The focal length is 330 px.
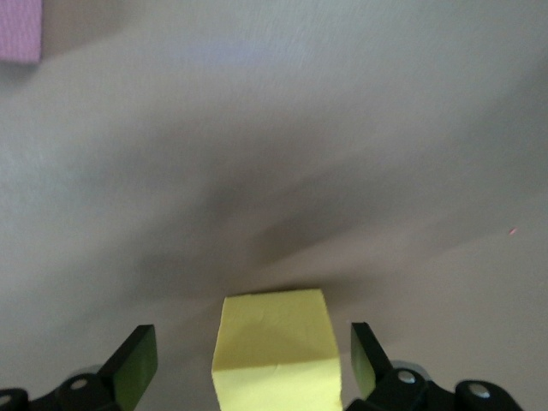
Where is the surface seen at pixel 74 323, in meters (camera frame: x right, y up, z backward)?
(-0.132, -0.076, -0.215)

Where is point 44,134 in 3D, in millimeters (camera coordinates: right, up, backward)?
(-121, 38, -171)

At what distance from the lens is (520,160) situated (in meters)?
0.180

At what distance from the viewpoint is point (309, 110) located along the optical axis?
169 mm

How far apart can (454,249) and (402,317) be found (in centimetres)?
5.6

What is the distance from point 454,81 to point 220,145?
123mm

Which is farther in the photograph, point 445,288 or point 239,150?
point 445,288

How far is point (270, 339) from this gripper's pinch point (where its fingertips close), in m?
0.015

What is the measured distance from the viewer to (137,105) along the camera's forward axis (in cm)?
16.7

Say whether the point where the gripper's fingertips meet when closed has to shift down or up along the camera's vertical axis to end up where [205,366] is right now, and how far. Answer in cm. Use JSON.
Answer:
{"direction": "down", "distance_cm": 5.1}

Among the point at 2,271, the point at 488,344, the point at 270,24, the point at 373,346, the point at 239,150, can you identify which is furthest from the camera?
the point at 488,344

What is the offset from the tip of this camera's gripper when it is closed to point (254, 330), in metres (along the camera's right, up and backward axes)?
(-0.001, -0.007, -0.015)

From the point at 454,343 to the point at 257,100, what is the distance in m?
0.208

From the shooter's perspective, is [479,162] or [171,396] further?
[171,396]

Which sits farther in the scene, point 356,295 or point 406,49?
point 356,295

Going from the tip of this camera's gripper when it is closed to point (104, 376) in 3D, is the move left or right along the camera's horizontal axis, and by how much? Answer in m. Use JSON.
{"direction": "left", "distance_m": 0.048}

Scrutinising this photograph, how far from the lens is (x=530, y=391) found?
244 millimetres

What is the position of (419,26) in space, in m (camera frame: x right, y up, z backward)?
(0.068, 0.086, -0.156)

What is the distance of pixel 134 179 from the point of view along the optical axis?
0.594 feet

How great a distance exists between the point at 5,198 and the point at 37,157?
0.108 feet

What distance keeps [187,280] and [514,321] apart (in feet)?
0.713

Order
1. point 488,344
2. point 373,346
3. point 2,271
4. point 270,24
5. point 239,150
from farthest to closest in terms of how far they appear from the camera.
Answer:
point 488,344 → point 2,271 → point 239,150 → point 270,24 → point 373,346

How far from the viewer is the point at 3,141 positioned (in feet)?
0.565

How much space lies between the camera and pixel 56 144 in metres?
0.173

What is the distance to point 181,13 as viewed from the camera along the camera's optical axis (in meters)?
0.152

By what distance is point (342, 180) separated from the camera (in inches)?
7.21

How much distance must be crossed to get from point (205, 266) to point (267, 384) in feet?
0.250
